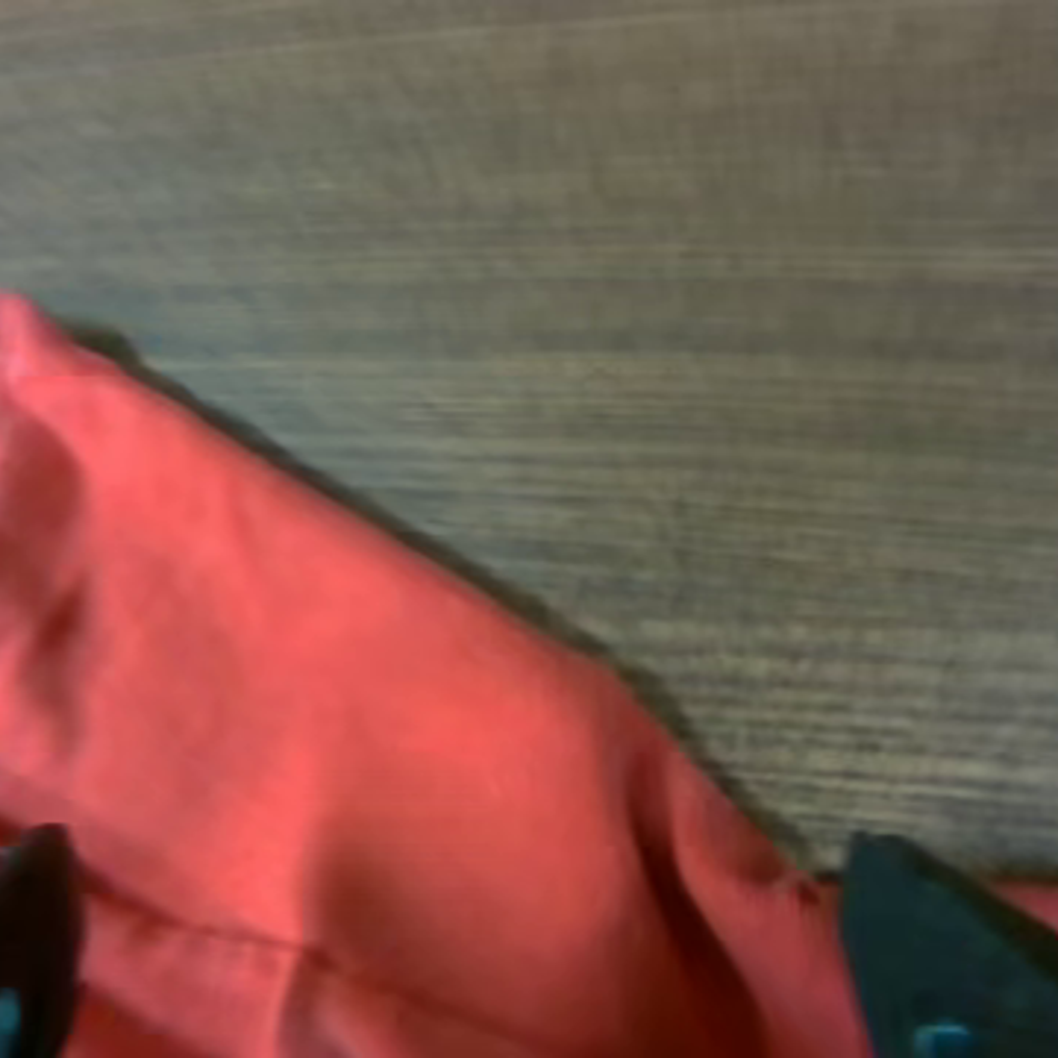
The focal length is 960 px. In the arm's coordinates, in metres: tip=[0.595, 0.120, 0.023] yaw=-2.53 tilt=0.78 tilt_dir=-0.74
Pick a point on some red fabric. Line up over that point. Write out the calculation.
Red fabric: at (427, 865)
Going straight down, the gripper lands at: (523, 871)
Error right in the image ≈ -0.012 m
Error up in the image ≈ 0.000 m
Image right, in the arm's axes = (cos(yaw), sin(yaw)) = (cos(-2.53), sin(-2.53)) = (-0.819, -0.574)
Image up, in the arm's axes = (-sin(yaw), cos(yaw)) = (0.574, -0.819)
Move = error right × image right + error up × image up = -0.012 × (-0.819, -0.574) + 0.000 × (0.574, -0.819) = (0.010, 0.007) m
New position = tip + move = (0.595, 0.120) + (0.010, 0.007) = (0.605, 0.127) m
Distance to move = √(0.010² + 0.007²) = 0.012 m
Lined up to begin with (within 0.02 m)? 0.012 < 0.02, so yes
